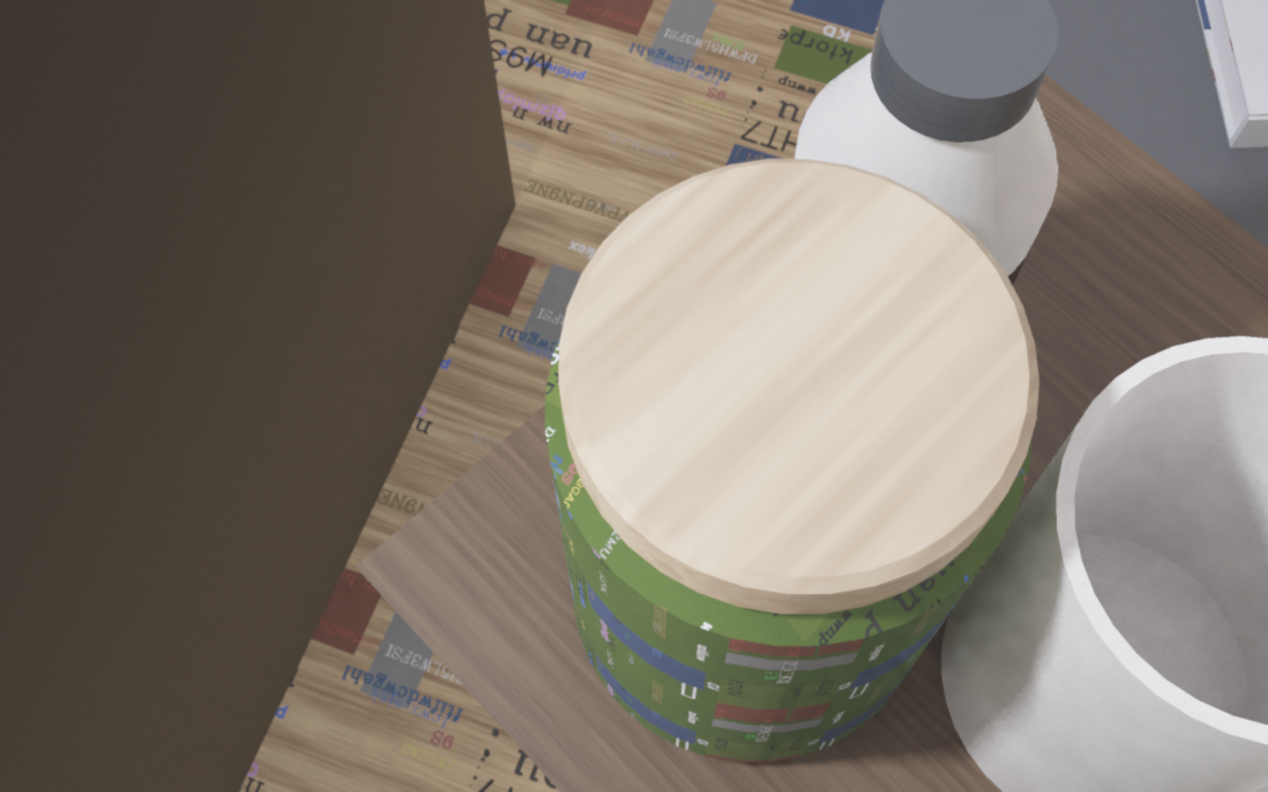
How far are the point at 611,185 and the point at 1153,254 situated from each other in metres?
0.989

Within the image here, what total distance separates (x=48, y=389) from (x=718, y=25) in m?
0.892

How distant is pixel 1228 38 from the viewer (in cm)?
40.4

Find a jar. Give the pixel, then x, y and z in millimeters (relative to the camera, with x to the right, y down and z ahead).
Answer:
(783, 448), at (23, 8, 226)

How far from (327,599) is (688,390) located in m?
1.008

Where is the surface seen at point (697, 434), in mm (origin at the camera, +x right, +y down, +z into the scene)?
(10, 6, 227)

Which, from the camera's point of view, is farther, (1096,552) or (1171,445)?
(1096,552)

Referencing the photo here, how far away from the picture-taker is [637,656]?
27.8 centimetres

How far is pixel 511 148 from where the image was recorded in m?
1.368

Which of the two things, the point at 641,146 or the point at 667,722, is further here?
the point at 641,146

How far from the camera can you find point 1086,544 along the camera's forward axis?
35.2cm

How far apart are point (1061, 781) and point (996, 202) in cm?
11.9

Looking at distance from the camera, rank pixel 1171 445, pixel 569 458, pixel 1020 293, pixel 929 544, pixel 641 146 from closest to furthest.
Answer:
1. pixel 929 544
2. pixel 569 458
3. pixel 1171 445
4. pixel 1020 293
5. pixel 641 146

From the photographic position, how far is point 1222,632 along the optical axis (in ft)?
1.126

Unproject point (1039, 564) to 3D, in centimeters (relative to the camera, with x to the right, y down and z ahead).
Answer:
(7.1, 2.9, 25.9)

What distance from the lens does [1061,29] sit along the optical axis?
41.7cm

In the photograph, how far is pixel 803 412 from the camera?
22.8cm

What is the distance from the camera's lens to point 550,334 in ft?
4.239
